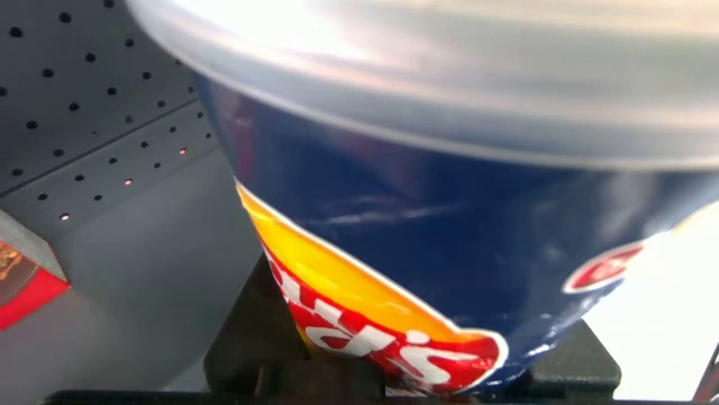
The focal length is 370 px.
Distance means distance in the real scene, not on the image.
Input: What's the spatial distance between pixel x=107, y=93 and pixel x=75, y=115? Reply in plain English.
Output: In the real scene, pixel x=107, y=93 and pixel x=75, y=115 are separated by 0.9 in, point to point.
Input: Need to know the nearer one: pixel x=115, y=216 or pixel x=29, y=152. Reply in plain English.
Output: Of pixel x=115, y=216 and pixel x=29, y=152, the one in front from the camera's view is pixel x=29, y=152.
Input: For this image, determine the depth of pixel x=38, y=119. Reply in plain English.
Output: The z-distance from the camera to pixel x=38, y=119 is 8.2 in.
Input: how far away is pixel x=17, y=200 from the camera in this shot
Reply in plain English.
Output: Pixel x=17, y=200 has a depth from the camera of 8.8 in.
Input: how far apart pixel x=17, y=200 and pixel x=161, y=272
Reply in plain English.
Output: The segment joining pixel x=17, y=200 and pixel x=161, y=272 has a length of 3.7 in.
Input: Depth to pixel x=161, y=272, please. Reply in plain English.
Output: Pixel x=161, y=272 appears at a camera distance of 9.7 in.
